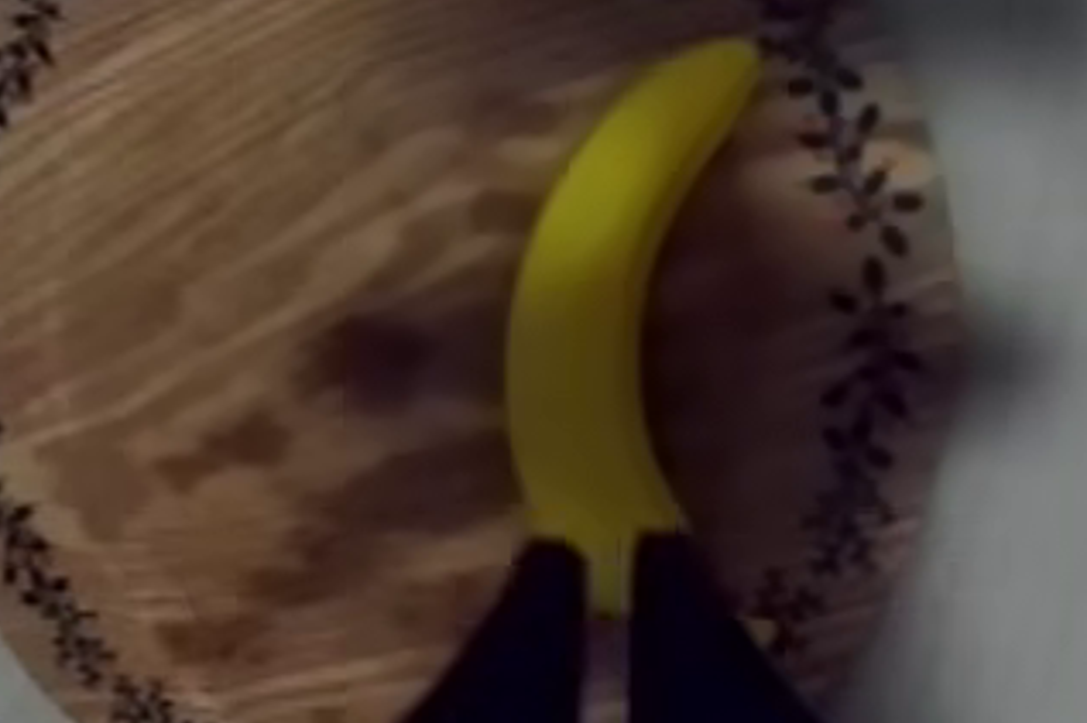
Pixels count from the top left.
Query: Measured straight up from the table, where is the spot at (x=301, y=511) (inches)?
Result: 0.0 inches
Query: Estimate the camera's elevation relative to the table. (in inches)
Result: 13.1 inches
